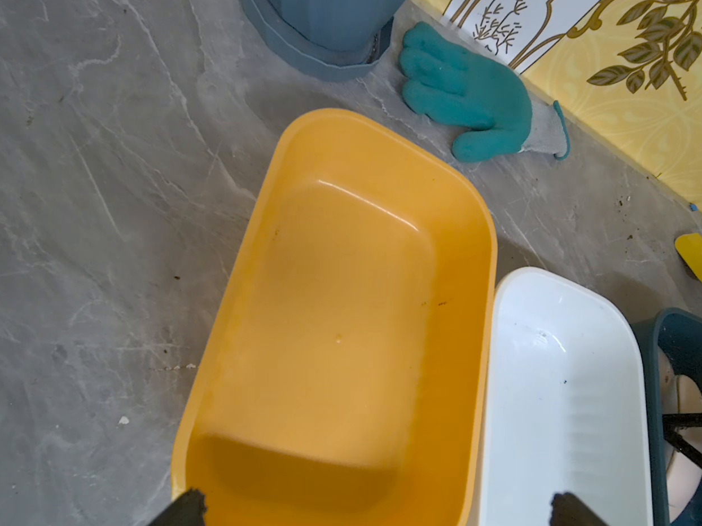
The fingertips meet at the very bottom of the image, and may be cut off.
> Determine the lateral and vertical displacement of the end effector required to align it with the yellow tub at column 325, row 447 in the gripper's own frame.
It's 3 cm left and 11 cm down in the gripper's frame.
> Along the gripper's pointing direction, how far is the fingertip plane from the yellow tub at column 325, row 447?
The yellow tub at column 325, row 447: 12 cm.
